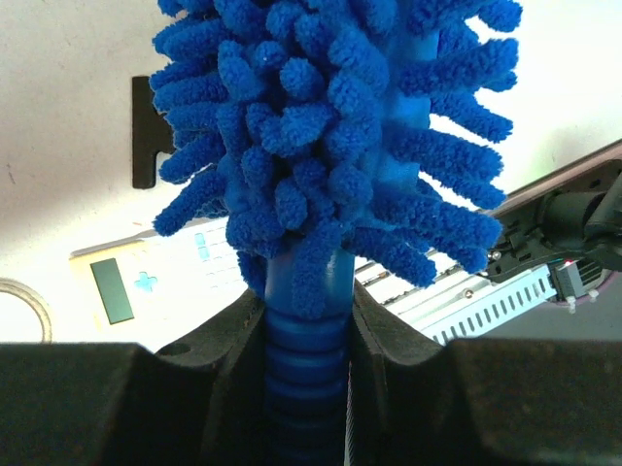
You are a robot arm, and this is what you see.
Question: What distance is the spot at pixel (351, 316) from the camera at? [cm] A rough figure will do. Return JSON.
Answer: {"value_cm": 10}

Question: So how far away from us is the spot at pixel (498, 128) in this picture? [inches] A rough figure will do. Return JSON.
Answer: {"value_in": 3}

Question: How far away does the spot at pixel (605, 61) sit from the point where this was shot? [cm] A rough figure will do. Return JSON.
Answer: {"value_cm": 42}

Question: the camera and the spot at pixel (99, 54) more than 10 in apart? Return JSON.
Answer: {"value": true}

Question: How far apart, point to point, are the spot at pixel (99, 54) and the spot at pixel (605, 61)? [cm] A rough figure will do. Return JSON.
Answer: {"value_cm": 53}

